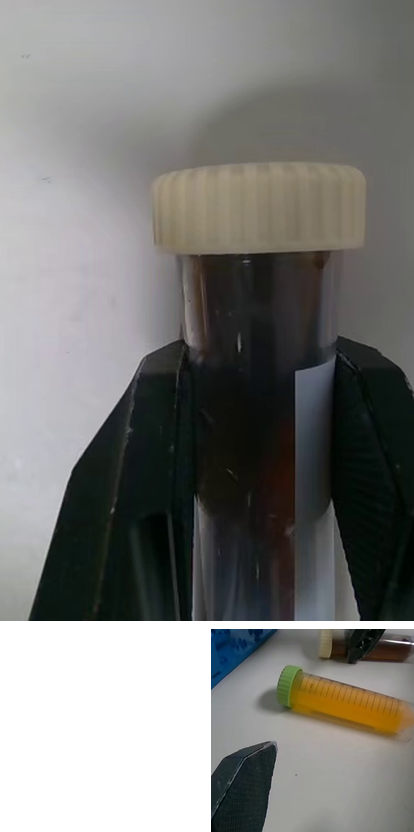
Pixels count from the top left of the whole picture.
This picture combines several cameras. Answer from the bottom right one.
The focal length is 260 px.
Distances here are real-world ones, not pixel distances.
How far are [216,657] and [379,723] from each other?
14.8 centimetres

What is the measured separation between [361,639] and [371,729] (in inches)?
3.87

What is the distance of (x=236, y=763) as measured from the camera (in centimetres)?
7.4

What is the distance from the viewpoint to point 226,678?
0.245 metres

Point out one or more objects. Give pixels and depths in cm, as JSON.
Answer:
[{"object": "yellow tube", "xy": [349, 704], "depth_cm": 19.6}]

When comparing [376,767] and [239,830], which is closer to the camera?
[239,830]

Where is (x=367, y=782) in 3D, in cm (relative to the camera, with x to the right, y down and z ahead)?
(3.7, 3.5, 17.0)

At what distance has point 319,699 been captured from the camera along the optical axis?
200 mm

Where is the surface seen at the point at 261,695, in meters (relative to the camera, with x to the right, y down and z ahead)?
(-0.044, -0.031, 0.229)

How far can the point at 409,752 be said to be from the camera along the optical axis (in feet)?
0.624

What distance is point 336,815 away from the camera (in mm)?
153

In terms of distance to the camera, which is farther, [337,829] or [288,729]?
[288,729]

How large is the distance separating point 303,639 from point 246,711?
134 mm

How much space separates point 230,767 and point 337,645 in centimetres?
22.1

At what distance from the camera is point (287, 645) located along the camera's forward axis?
11.49 inches

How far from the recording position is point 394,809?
0.510 ft

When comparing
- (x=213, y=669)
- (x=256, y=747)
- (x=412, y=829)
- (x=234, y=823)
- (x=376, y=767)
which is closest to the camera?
(x=234, y=823)

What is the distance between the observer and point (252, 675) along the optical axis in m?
0.250
